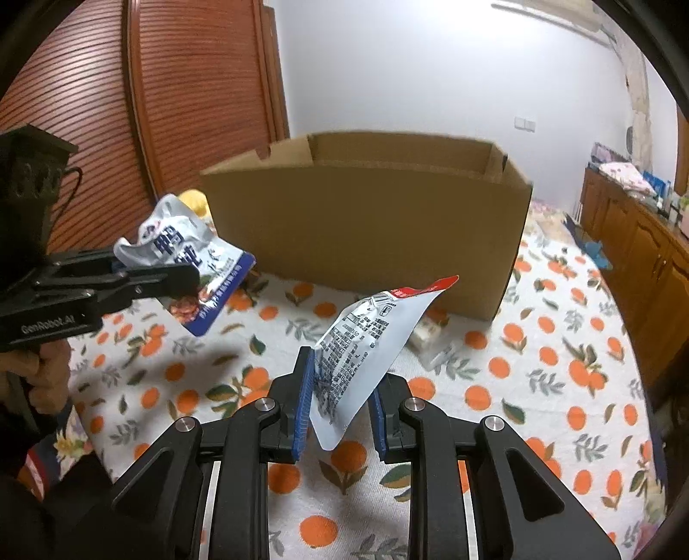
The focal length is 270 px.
> Which has the larger depth value, the small wrapped snack near x=424, y=334 or the spot at x=218, y=207?
The spot at x=218, y=207
> Of the spot at x=419, y=391 and the spot at x=269, y=135, is the latter farther from the camera?
Yes
> Say the depth of the spot at x=473, y=256.
17.4cm
> The spot at x=552, y=367 vs the spot at x=147, y=381, which is nearer the lens?
The spot at x=552, y=367
> the spot at x=359, y=423 further than 30cm from cam
No
> How far are the spot at x=218, y=207 and the small wrapped snack near x=424, y=334 from each other?
23.9cm
> Could you work out the distance between the spot at x=147, y=381 and the spot at x=473, y=256?
28.8cm
